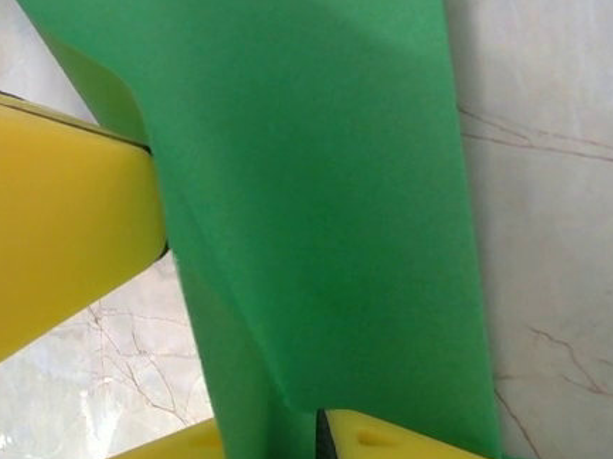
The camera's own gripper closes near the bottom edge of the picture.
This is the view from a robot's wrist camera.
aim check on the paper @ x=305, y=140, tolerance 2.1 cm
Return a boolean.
False
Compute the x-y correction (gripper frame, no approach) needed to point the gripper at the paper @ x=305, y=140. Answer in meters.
Right 0.002 m, up 0.044 m.
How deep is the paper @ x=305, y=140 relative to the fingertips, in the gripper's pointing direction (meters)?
0.024 m.
